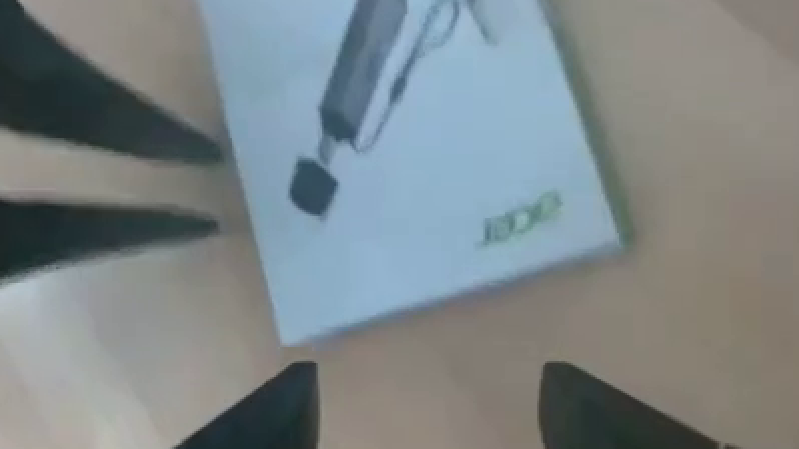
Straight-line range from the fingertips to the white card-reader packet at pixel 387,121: 7.0 centimeters.
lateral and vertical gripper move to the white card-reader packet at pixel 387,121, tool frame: Left by 0.8 centimeters and up by 4.0 centimeters.
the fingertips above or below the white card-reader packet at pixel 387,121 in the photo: Below.
